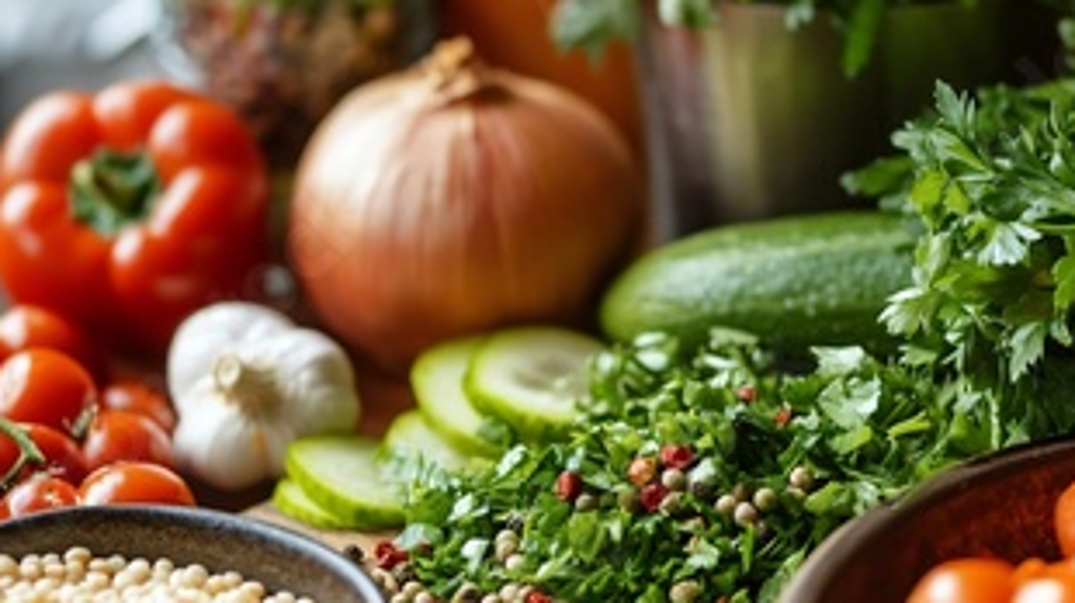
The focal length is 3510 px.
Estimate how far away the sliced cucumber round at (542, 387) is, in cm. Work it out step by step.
Endpoints: (465, 380), (590, 380)
True size ≈ 3.0 cm
Size in pixels = 590 - 465 = 125 px
Depth = focal length · true size / size in pixels = 3510 · 3.0 / 125 = 84.2 cm
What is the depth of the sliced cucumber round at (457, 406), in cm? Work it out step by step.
Endpoints: (452, 340), (476, 456)
True size ≈ 2.9 cm
Size in pixels = √((476 - 452)² + (456 - 340)²) = 118 px
Depth = focal length · true size / size in pixels = 3510 · 2.9 / 118 = 86.3 cm
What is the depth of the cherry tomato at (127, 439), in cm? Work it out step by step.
Endpoints: (81, 443), (171, 441)
True size ≈ 2.1 cm
Size in pixels = √((171 - 81)² + (443 - 441)²) = 90 px
Depth = focal length · true size / size in pixels = 3510 · 2.1 / 90 = 81.9 cm
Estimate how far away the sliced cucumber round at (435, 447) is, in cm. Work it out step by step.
Endpoints: (397, 416), (481, 471)
True size ≈ 2.4 cm
Size in pixels = √((481 - 397)² + (471 - 416)²) = 100 px
Depth = focal length · true size / size in pixels = 3510 · 2.4 / 100 = 84.2 cm
